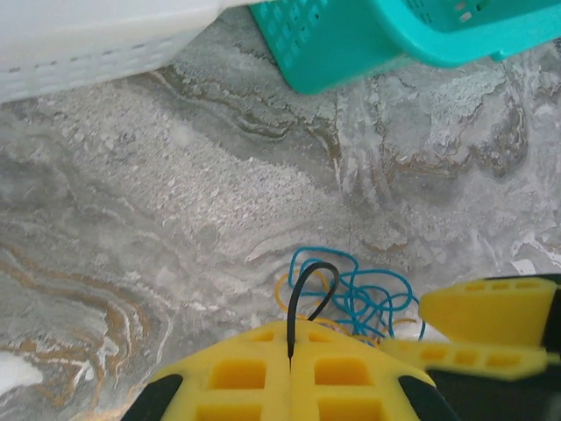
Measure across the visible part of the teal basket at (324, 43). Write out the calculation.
True size ≈ 13.5 cm
Edge pixels: (269, 46), (532, 46)
Size in pixels = 532 − 269 = 263 px
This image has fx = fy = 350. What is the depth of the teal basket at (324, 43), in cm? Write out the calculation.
Distance from the camera = focal length × true size / size in pixels = 350 × 13.5 / 263 = 18.0 cm
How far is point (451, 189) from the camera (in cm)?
27.4
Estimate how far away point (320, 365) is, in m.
0.070
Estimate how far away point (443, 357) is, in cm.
12.7
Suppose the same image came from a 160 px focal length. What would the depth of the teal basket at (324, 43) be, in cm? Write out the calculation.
Distance from the camera = focal length × true size / size in pixels = 160 × 13.5 / 263 = 8.2 cm
